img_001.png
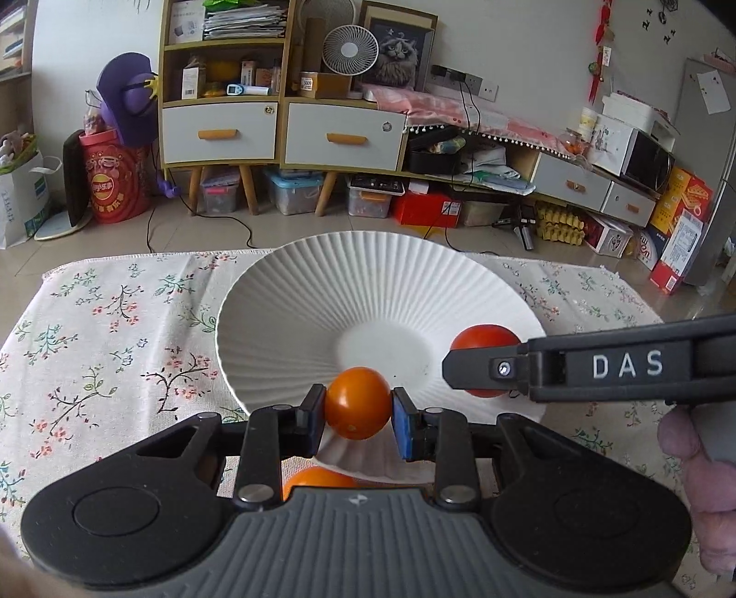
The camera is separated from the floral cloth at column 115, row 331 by twenty-two centimetres.
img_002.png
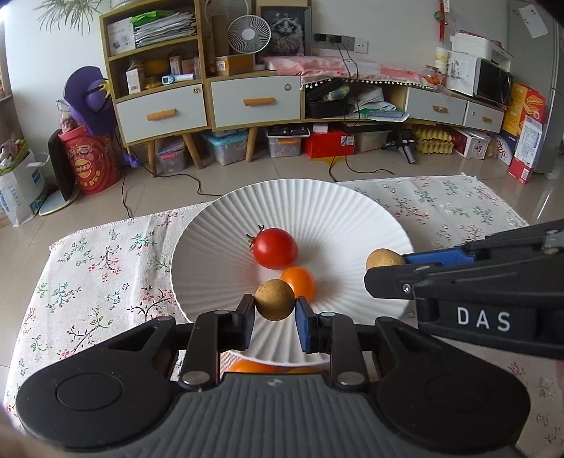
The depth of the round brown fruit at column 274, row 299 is fourteen centimetres.
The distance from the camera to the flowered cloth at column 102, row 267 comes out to twenty-seven centimetres.
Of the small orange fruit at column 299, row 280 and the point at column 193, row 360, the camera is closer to the point at column 193, row 360.
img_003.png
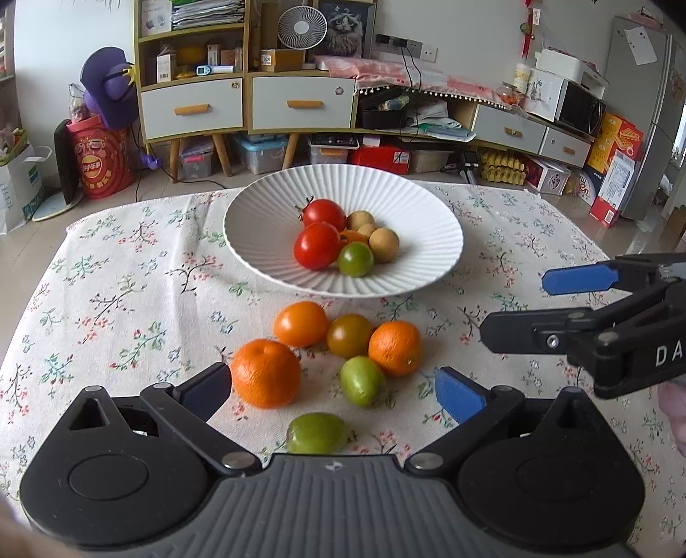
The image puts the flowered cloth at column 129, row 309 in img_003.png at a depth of twenty-three centimetres.
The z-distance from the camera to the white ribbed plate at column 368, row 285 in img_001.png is twenty-seven centimetres.
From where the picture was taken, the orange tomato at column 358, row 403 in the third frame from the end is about thirteen centimetres away.
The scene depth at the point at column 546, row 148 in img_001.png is one hundred four centimetres.
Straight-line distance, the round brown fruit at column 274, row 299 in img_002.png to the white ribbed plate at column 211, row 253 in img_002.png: twelve centimetres.
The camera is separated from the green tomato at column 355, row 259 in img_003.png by twenty-four centimetres.
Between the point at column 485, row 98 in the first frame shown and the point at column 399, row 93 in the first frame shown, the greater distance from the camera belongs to the point at column 485, row 98 in the first frame shown.
